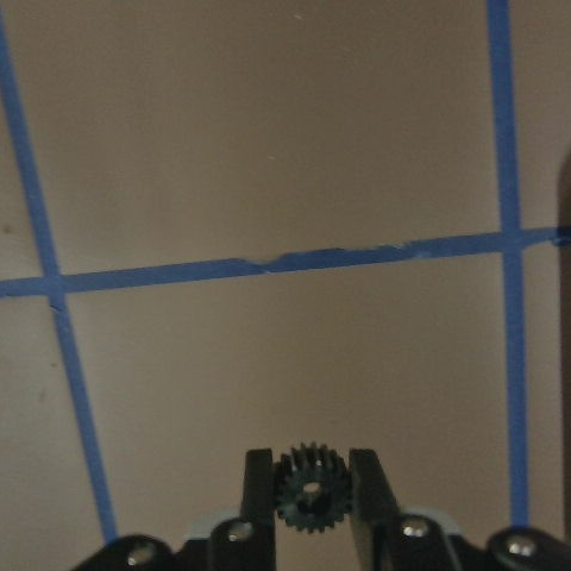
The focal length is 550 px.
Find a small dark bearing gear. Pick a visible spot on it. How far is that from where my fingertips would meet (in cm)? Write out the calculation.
Where the fingertips would meet: at (310, 484), depth ≈ 16.0 cm
Small dark bearing gear: at (313, 494), depth ≈ 14.7 cm
Ahead = object depth - fingertip depth = 14.7 - 16.0 = -1.3 cm
Right of the fingertips ≈ 0.0 cm
Down from the fingertips ≈ -0.2 cm
Total distance = √(ahead² + right² + down²) = √((-1.3)² + 0.0² + (-0.2)²) = 1.3 cm
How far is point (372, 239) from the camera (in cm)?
28.1
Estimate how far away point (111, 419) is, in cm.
31.9
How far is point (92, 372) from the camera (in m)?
0.31
